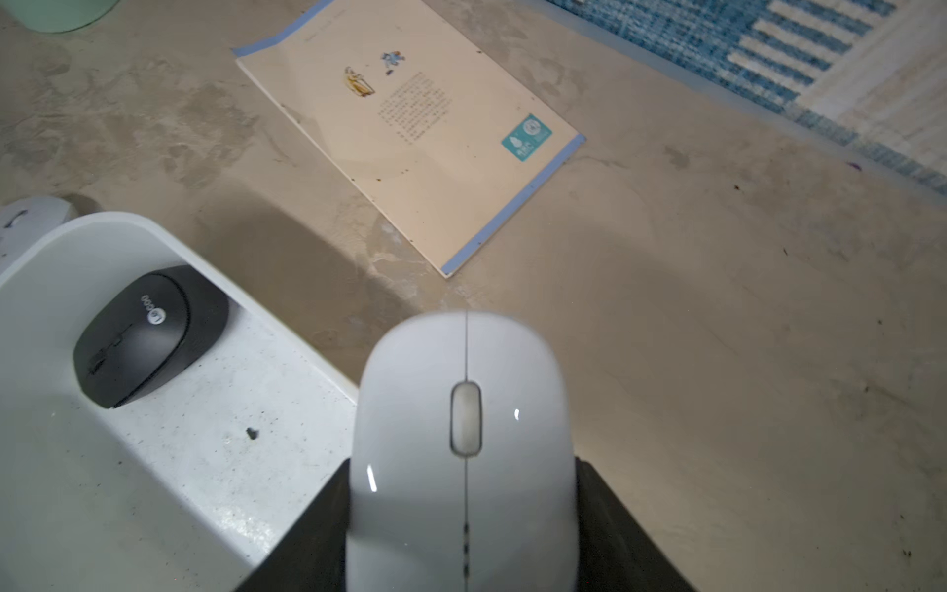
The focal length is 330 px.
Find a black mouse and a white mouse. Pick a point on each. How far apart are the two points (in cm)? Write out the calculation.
Black mouse: at (163, 321), depth ≈ 21.0 cm
White mouse: at (468, 535), depth ≈ 7.1 cm
Gap in the image plane ≈ 19.5 cm
Depth gap = 21.0 − 7.1 = 13.9 cm
Straight-line distance = √(gap in the image plane² + depth gap²) = √(19.5² + 13.9²) = 23.9 cm
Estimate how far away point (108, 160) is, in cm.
27.7
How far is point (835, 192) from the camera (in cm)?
27.8
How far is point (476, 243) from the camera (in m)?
0.257
